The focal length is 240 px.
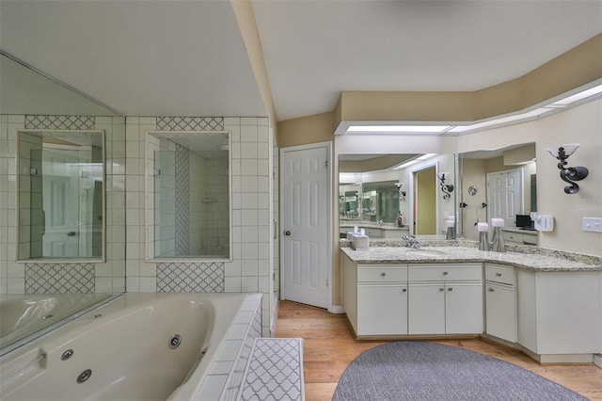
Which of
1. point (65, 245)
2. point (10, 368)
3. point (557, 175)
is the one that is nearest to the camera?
point (10, 368)

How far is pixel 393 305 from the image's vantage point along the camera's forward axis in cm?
218

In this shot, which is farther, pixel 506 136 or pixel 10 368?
pixel 506 136

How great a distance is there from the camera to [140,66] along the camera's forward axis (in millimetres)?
1244

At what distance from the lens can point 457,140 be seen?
2.74 meters

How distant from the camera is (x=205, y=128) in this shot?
200cm

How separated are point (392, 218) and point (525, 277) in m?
1.22

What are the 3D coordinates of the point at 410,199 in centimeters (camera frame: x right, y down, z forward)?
(128, -2, 277)

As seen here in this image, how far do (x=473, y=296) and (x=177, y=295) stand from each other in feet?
8.48

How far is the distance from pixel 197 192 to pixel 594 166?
3365 mm

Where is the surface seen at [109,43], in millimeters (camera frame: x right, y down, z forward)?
(-856, -700, 1057)

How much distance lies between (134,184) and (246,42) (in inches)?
60.2

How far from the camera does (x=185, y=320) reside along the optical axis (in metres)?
1.74

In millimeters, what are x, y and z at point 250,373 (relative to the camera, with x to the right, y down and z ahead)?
(-292, 1002, 1372)

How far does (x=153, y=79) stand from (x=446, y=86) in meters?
2.36

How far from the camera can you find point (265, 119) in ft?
6.58

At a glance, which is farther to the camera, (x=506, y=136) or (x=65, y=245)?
(x=506, y=136)

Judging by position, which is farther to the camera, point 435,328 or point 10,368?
point 435,328

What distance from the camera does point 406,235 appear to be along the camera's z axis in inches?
109

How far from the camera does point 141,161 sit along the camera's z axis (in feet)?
6.46

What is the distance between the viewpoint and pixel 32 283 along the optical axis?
1604 millimetres

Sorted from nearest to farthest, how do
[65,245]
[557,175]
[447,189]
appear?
[65,245] < [557,175] < [447,189]

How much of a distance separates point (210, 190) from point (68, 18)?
4.51ft
